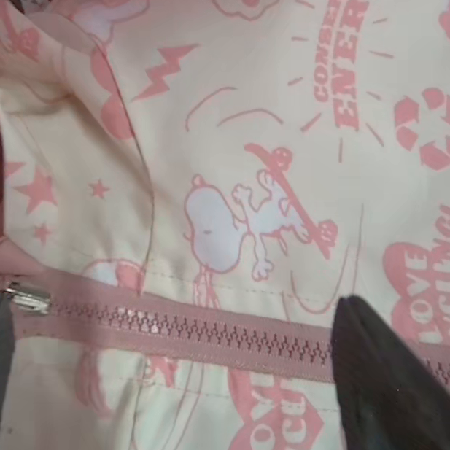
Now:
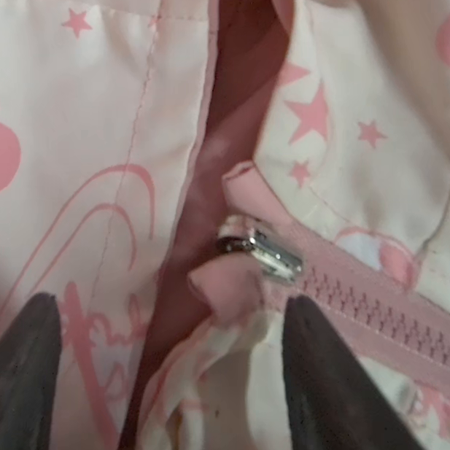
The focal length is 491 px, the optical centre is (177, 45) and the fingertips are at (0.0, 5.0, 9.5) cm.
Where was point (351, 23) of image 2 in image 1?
[69, 117]
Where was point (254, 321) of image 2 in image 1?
[25, 349]
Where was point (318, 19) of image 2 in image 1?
[28, 126]
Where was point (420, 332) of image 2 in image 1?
[149, 320]
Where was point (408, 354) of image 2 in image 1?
[141, 337]
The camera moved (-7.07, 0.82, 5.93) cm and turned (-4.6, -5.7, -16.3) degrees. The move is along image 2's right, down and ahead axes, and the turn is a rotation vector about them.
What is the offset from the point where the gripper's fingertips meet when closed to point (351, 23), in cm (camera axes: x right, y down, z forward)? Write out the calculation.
Same point in image 1: (69, 117)
Lens distortion: small
Corrected for the turn = (69, 117) rotated by (4.6, 5.7, 16.3) degrees = (109, 51)
Parallax in x = 109 − 351 = -242 px
Pixels from centre = 109 − 177 = -68 px
Depth = (focal length × move right − pixels from centre × move ahead) / parallax = (491 × (-7.07) − (-68) × 5.93) / (-242) = (-3471.37 − (-403.24)) / (-242) = -3068.13 / (-242) = 12.7 cm
Right of the camera = (x − centre x) × depth / focal length = (351 − 177) × 12.7 / 491 = 4.5 cm
Down from the camera = (y − centre y) × depth / focal length = (23 − 45) × 12.7 / 491 = -0.6 cm
From the fingertips = (right, down, depth) − fingertips = (4.5, -0.6, 12.7) − (0.0, 5.0, 9.5) = (4.5, -5.6, 3.2) cm
Between the fingers? no
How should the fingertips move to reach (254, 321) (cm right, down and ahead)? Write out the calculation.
Same point in image 1: (25, 349)
Lens distortion: small
Corrected for the turn = (25, 349) rotated by (4.6, 5.7, 16.3) degrees = (14, 245)
Parallax in x = 14 − 254 = -240 px
Pixels from centre = 14 − 177 = -163 px
Depth = (focal length × move right − pixels from centre × move ahead) / parallax = (491 × (-7.07) − (-163) × 5.93) / (-240) = (-3471.37 − (-966.59)) / (-240) = -2504.78 / (-240) = 10.4 cm
Right of the camera ≈ 1.6 cm
Down from the camera ≈ 5.5 cm
From the fingertips = (right, down, depth) − fingertips = (1.6, 5.5, 10.4) − (0.0, 5.0, 9.5) = (1.6, 0.5, 0.9) cm
Between the fingers? maybe
